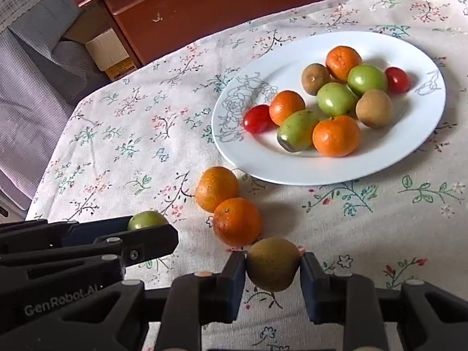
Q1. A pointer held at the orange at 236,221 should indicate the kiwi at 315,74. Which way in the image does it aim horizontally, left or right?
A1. right

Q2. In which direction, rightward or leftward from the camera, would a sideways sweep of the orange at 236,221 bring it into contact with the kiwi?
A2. rightward

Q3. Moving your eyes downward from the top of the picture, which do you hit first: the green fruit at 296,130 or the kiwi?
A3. the kiwi

